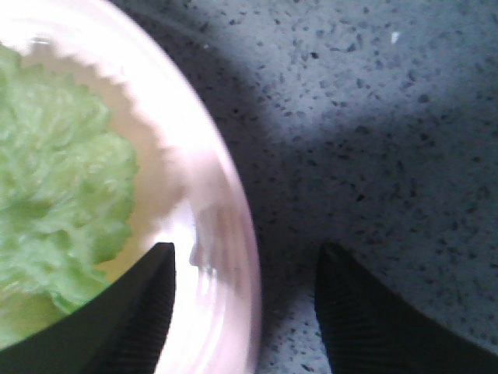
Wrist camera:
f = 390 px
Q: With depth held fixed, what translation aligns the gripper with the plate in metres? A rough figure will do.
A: 0.02 metres left, 0.01 metres up
